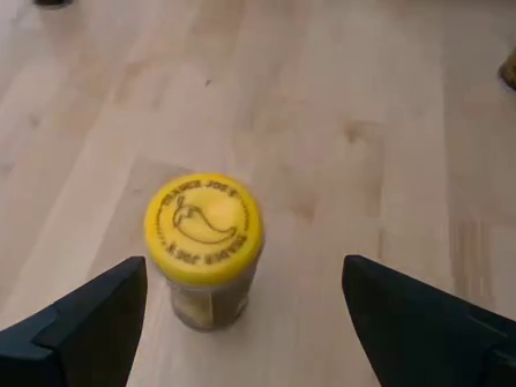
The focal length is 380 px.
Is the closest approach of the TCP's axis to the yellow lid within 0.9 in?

Yes

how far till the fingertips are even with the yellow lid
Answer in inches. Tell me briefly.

1.4 in in the pointing direction.

